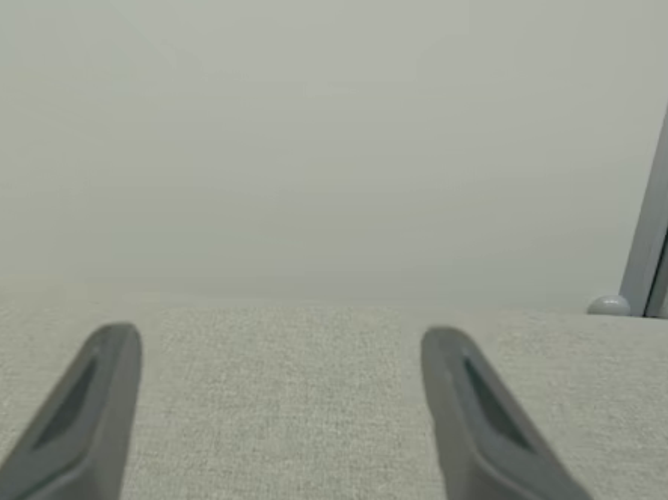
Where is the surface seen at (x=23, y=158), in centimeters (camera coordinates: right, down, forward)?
(-31.0, -9.1, 73.1)

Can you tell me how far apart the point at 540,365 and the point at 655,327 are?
0.09 meters

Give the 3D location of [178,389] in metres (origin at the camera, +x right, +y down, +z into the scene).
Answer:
(-0.073, 0.065, 0.342)

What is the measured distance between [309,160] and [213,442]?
44.3cm

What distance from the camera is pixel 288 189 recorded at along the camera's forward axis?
72.9 cm

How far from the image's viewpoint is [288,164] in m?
0.72

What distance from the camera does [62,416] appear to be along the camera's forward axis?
8.3 cm

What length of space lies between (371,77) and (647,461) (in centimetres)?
45.7

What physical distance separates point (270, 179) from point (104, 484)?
0.66 metres

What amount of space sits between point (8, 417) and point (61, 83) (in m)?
0.46

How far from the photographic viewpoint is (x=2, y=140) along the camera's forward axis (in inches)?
28.53

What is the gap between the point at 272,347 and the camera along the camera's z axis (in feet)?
1.25

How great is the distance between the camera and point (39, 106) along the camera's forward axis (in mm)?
708

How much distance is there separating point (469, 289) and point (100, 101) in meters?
0.41

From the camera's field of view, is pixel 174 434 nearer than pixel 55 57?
Yes

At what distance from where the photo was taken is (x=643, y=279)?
29.51 inches

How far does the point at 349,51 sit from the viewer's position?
2.204ft

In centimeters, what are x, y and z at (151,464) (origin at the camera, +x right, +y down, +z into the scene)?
(-7.3, 8.6, 29.0)

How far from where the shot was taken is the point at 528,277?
2.471 feet
